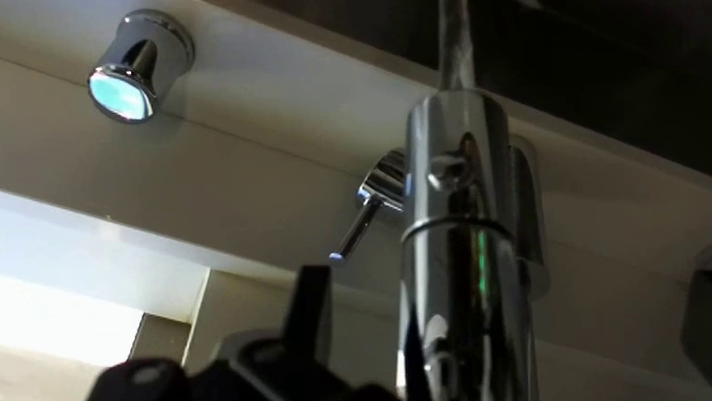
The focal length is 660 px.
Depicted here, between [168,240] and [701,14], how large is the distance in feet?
1.568

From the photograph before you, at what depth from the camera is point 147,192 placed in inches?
16.72

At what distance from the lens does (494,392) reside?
0.459ft

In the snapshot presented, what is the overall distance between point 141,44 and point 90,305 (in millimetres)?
194

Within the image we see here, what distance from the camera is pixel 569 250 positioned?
54.1 centimetres

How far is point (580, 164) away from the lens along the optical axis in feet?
1.552

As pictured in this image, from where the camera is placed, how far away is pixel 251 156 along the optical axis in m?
0.474

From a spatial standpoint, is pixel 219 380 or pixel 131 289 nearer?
pixel 219 380

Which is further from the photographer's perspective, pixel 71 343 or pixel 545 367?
pixel 71 343

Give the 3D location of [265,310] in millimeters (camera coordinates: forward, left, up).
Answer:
(429, 58, -71)

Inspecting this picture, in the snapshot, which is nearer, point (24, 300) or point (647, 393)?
point (24, 300)

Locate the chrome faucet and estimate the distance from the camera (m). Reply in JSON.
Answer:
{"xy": [458, 273], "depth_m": 0.154}

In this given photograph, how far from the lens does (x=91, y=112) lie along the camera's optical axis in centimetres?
44.6

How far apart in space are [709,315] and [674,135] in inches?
17.13

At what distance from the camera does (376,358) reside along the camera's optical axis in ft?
1.438

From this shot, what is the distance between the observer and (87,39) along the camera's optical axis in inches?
16.88

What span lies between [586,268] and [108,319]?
374 millimetres

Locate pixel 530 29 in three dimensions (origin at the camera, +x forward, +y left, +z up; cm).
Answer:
(55.4, -14.6, 14.3)
